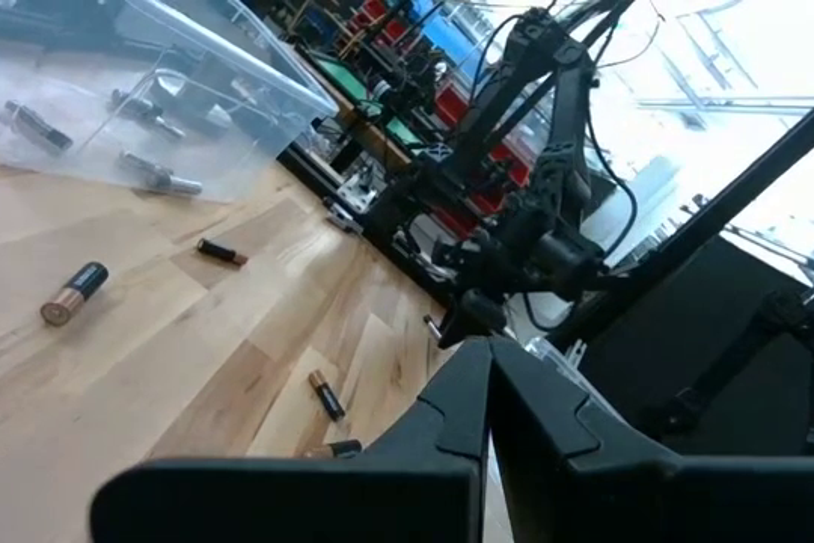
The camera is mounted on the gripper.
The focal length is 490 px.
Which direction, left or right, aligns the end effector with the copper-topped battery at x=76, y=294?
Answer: left
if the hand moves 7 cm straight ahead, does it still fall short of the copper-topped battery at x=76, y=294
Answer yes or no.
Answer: yes
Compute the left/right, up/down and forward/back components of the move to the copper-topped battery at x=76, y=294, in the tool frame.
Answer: left by 22.1 cm, down by 4.8 cm, forward by 15.5 cm
